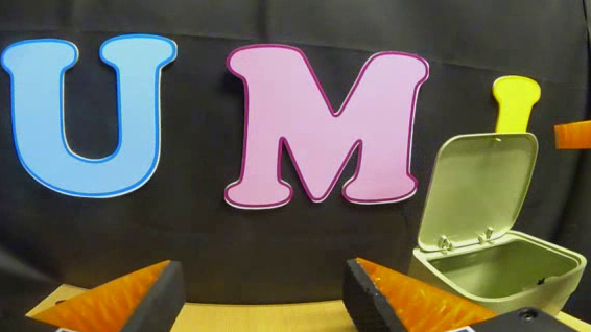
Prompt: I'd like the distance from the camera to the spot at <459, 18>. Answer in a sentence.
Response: The spot at <459, 18> sits 45.2 cm from the camera.

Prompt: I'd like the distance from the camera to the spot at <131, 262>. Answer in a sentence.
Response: The spot at <131, 262> sits 44.7 cm from the camera.

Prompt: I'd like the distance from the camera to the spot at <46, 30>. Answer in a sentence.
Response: The spot at <46, 30> sits 33.6 cm from the camera.

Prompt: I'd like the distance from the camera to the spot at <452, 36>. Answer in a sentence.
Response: The spot at <452, 36> sits 45.5 cm from the camera.

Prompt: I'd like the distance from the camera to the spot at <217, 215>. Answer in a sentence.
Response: The spot at <217, 215> sits 45.1 cm from the camera.

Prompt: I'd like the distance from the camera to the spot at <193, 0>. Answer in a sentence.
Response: The spot at <193, 0> sits 37.2 cm from the camera.

